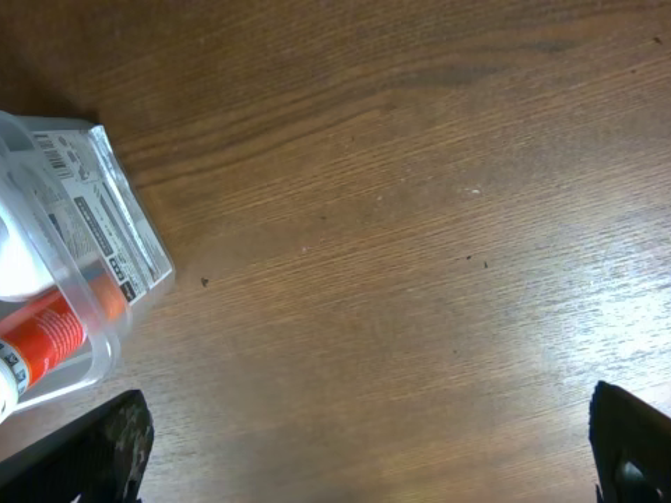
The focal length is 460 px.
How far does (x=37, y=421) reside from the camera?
0.34 metres

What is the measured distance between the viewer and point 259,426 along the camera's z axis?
0.32 meters

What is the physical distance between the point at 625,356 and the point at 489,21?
0.728ft

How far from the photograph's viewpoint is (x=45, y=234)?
0.615 feet

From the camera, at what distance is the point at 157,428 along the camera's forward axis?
1.088 ft

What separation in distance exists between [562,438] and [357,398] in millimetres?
144

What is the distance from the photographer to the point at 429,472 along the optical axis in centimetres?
32.3

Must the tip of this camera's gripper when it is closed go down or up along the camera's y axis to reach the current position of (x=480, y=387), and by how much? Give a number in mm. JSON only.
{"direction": "down", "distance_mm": 56}

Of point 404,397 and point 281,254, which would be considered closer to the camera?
point 281,254

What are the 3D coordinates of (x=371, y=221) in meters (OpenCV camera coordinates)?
(0.022, -0.018, 0.272)

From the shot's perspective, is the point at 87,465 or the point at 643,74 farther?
the point at 643,74

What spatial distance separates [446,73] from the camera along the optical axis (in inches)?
9.60

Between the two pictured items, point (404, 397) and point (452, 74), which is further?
point (404, 397)

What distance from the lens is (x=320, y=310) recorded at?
29.2 centimetres

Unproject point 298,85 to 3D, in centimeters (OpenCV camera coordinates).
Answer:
(-2.0, -9.2, 25.3)

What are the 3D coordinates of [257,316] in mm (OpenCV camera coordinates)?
(-50, 42, 297)

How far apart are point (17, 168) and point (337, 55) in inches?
6.32

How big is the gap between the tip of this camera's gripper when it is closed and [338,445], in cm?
24.9

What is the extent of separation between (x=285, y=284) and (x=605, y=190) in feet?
0.65

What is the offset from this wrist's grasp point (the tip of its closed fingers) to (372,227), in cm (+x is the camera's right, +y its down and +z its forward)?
(1.9, -4.9, 17.8)

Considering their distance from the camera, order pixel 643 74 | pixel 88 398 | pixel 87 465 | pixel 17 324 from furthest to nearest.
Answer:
pixel 88 398, pixel 643 74, pixel 17 324, pixel 87 465

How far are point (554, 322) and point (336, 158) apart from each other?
0.17 meters

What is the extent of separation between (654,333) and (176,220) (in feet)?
1.01

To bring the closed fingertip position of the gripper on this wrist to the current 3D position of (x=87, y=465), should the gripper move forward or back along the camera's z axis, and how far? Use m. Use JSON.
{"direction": "back", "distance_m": 0.018}

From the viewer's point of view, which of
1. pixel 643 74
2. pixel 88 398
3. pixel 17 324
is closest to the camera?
pixel 17 324

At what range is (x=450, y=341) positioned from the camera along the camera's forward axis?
0.954ft

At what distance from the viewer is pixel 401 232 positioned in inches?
10.73
